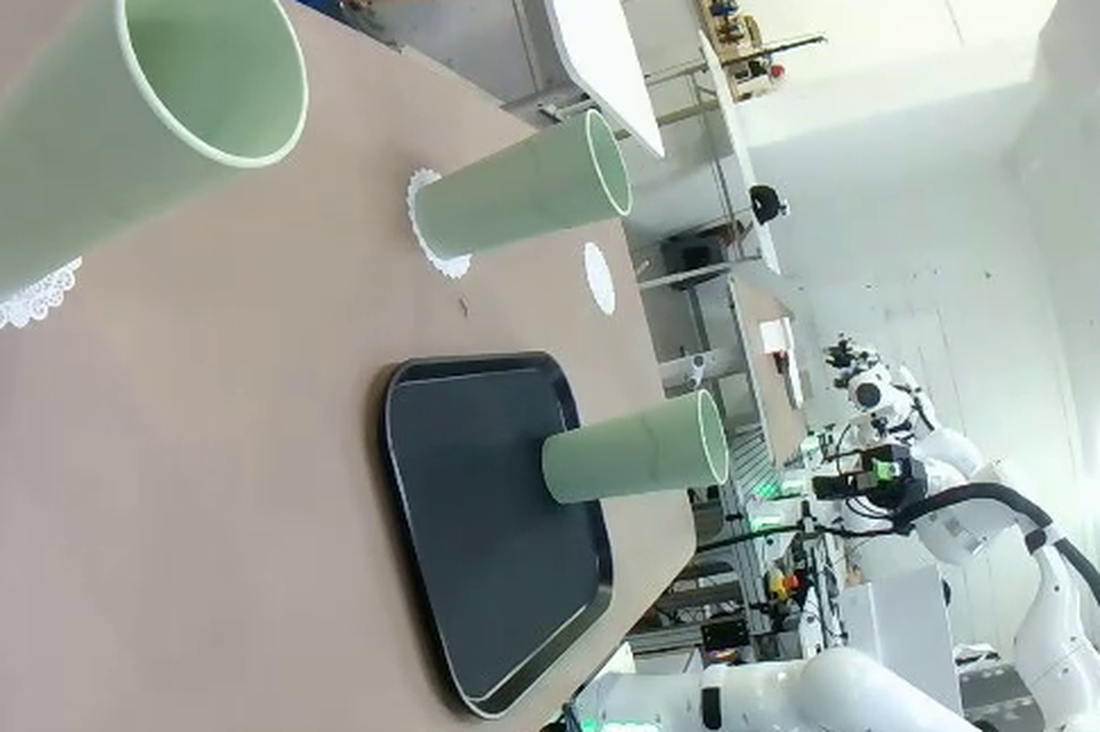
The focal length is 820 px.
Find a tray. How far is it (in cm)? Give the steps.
Position in the image: (513, 565)
Opposite edges: (462, 358), (539, 675)
Apparent size = sqrt((539 - 462)**2 + (675 - 358)**2) = 326 px
True size ~ 26.2 cm
Depth = focal length * true size / apparent size = 820 * 26.2 / 326 = 65.9 cm
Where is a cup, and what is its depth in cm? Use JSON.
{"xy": [105, 132], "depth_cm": 18.6}
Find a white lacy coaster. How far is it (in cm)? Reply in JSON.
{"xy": [30, 304], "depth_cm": 28.3}
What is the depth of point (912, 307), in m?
4.473
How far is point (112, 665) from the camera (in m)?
0.299
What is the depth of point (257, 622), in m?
0.390
